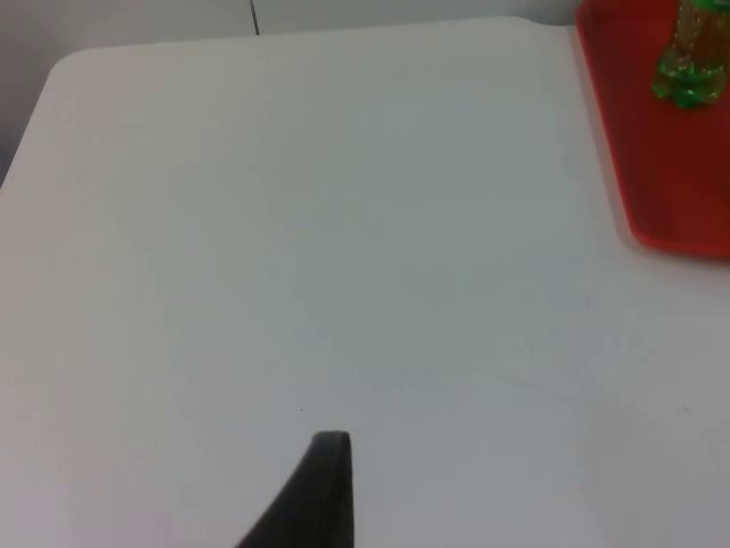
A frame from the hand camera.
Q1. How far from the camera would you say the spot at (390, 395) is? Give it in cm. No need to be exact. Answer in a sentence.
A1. I'd say 45 cm.

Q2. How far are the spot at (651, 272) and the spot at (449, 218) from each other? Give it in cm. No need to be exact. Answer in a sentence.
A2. It's about 15 cm.

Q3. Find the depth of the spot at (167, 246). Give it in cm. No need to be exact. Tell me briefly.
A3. Close to 55 cm.

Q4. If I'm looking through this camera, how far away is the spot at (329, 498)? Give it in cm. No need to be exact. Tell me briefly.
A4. Somewhere near 10 cm.

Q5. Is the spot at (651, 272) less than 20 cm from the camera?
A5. nope

